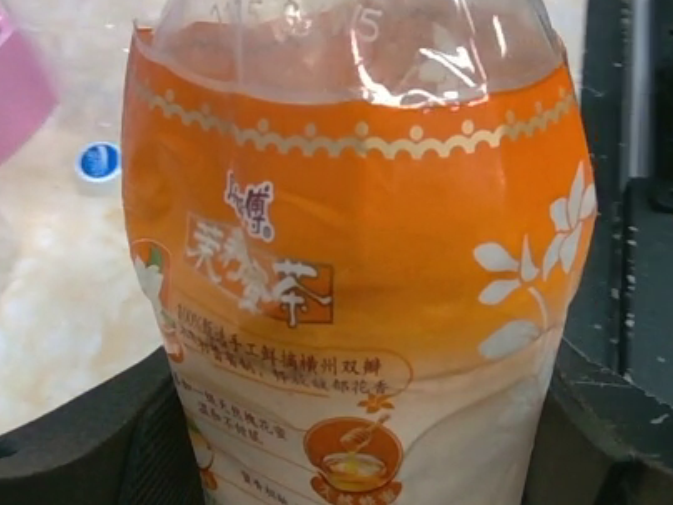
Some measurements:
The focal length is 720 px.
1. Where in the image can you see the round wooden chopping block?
not in view
2. Find the depth of the orange-tinted bottle at (x=365, y=239). Answer in centimetres. Just the number.
7.3
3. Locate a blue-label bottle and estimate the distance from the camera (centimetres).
no blue-label bottle visible
